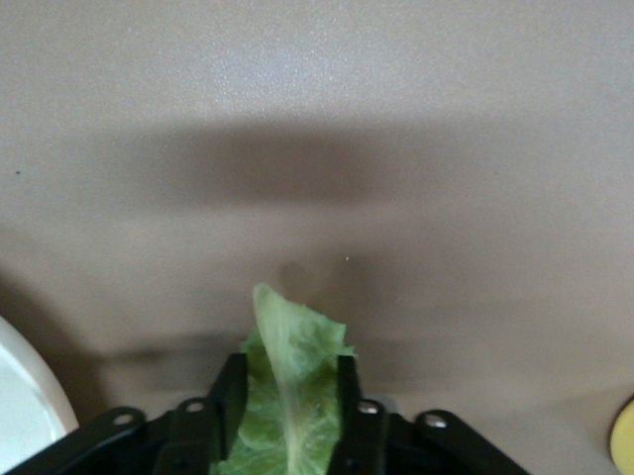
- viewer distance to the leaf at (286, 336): 5.6 inches
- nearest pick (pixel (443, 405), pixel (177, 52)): pixel (177, 52)
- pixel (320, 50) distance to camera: 5.2 inches
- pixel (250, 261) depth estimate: 6.0 inches
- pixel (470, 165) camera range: 5.6 inches
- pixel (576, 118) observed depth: 5.5 inches
